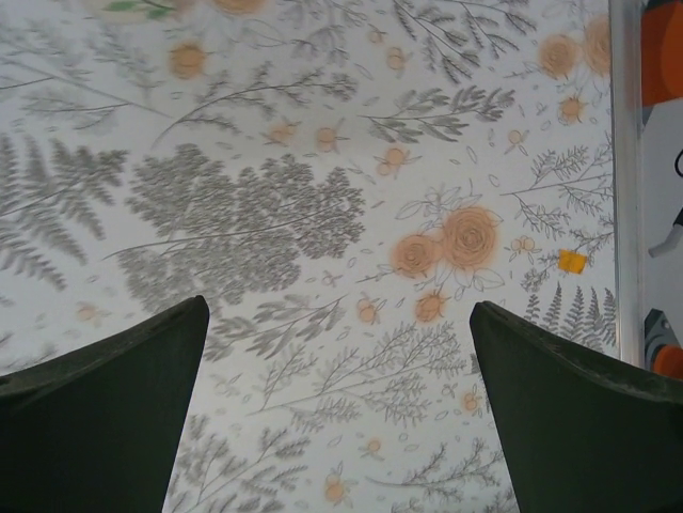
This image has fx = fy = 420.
Is the spot at pixel (266, 479) at less than 52 centimetres from the camera?
A) No
B) Yes

B

Tell me: the spot at pixel (65, 416) or the spot at pixel (605, 286), which is nearer the camera?
A) the spot at pixel (605, 286)
B) the spot at pixel (65, 416)

B

Please report the distance between the lens and the spot at pixel (107, 242).
A) 24.9 centimetres
B) 12.1 centimetres

A

How far is the spot at pixel (224, 407) from me, looking through this camera?
A) 49.8 centimetres
B) 27.5 centimetres

B

Camera-to-spot at pixel (620, 238) range?
A) 15.3 centimetres
B) 32.3 centimetres

B

What's the depth of the spot at pixel (36, 193) in this frame?
A) 40.9 centimetres
B) 23.8 centimetres
C) 13.9 centimetres

B

